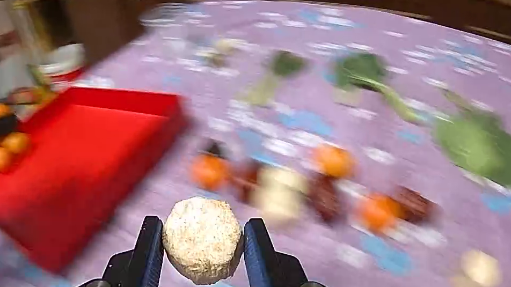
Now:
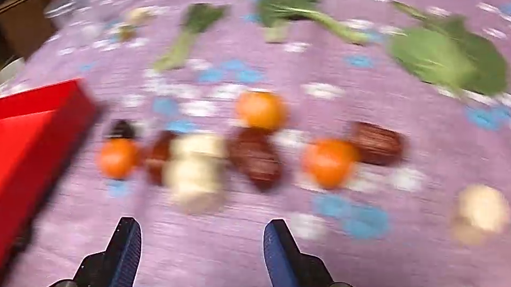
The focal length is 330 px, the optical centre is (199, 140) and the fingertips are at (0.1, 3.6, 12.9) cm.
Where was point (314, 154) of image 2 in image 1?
[367, 204]
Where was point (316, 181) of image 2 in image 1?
[366, 225]
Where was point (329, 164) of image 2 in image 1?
[376, 214]
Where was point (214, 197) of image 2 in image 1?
[290, 221]
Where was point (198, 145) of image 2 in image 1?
[284, 178]
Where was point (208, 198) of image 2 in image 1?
[285, 221]
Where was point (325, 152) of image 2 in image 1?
[374, 204]
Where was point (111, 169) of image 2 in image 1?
[204, 180]
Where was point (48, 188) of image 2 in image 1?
[135, 182]
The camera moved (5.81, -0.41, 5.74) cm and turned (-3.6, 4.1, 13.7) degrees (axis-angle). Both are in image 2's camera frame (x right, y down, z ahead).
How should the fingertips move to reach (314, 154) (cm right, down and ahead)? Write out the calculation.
In image 1: (367, 204)
Lens distortion: too large to triangulate
Estimated depth ≈ 19.7 cm
Right of the camera ≈ 7.2 cm
Down from the camera ≈ 0.9 cm
Offset = (right, down, depth) - fingertips = (7.2, 0.9, 19.7) - (0.1, 3.6, 12.9) = (7.1, -2.7, 6.8) cm
If I closed now, would that point be between the fingertips? no
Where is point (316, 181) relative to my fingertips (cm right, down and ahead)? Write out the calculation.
In image 1: (366, 225)
Lens distortion: too large to triangulate
Estimated depth ≈ 19.9 cm
Right of the camera ≈ 7.4 cm
Down from the camera ≈ 2.6 cm
Offset = (right, down, depth) - fingertips = (7.4, 2.6, 19.9) - (0.1, 3.6, 12.9) = (7.3, -1.0, 7.0) cm
If I closed now, would that point be between the fingertips? no
